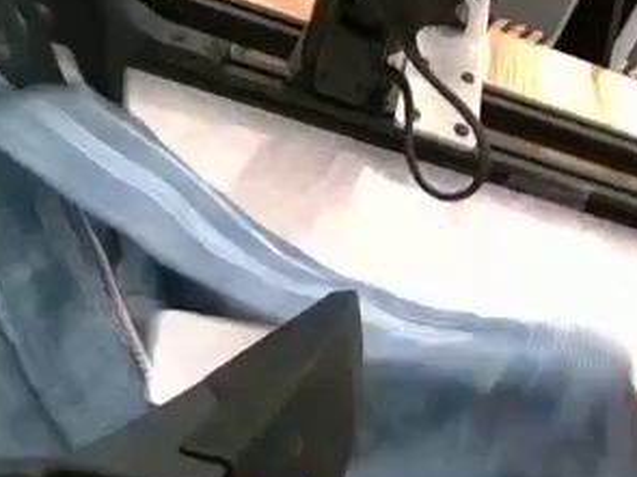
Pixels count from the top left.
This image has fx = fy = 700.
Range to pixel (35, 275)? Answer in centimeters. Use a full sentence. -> From where the picture was taken, pixel (35, 275) is about 28.8 cm away.
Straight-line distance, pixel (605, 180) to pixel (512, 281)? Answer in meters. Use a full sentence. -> Taking depth into account, pixel (605, 180) and pixel (512, 281) are 0.113 m apart.
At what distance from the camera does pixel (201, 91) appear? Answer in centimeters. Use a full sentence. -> In this image, the depth of pixel (201, 91) is roughly 42.0 cm.
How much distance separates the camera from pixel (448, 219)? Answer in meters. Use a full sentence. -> Looking through the camera, pixel (448, 219) is about 0.398 m away.
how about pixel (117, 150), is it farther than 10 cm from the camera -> Yes
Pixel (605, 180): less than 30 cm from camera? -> No
